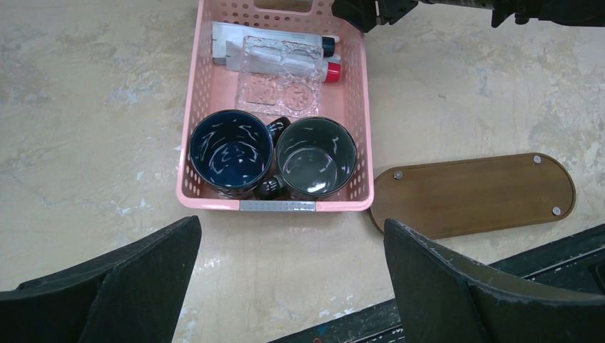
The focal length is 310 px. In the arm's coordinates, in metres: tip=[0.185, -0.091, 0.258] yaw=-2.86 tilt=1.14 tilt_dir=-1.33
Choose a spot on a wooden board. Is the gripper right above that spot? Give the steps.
Wooden board: pixel (459, 198)
Spot straight below the gripper: (278, 251)
Offset right in the image ~ 0.240 m
Offset up in the image ~ 0.072 m
Image right, in the arm's axes = (cos(yaw), sin(yaw)) = (cos(-2.86), sin(-2.86)) = (-0.961, -0.278)
Image up, in the arm's axes = (-sin(yaw), cos(yaw)) = (0.278, -0.961)
Move = offset right * image right + offset up * image up = 0.240 * (-0.961, -0.278) + 0.072 * (0.278, -0.961) = (-0.211, -0.136) m
New position = tip + move = (0.185, -0.091) + (-0.211, -0.136) = (-0.026, -0.227) m
Distance to move = sqrt((-0.211)**2 + (-0.136)**2) = 0.251 m
Lined up (within 0.02 m)? 0.251 >= 0.02, so no
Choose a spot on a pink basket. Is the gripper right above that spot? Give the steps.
Pink basket: pixel (212, 81)
Spot straight below the gripper: (278, 251)
Offset right in the image ~ -0.103 m
Offset up in the image ~ 0.234 m
Image right, in the arm's axes = (cos(yaw), sin(yaw)) = (cos(-2.86), sin(-2.86)) = (-0.961, -0.278)
Image up, in the arm's axes = (-sin(yaw), cos(yaw)) = (0.278, -0.961)
Move = offset right * image right + offset up * image up = -0.103 * (-0.961, -0.278) + 0.234 * (0.278, -0.961) = (0.164, -0.196) m
New position = tip + move = (0.185, -0.091) + (0.164, -0.196) = (0.349, -0.287) m
Distance to move = sqrt(0.164**2 + (-0.196)**2) = 0.256 m
Lined up (within 0.02 m)? 0.256 >= 0.02, so no
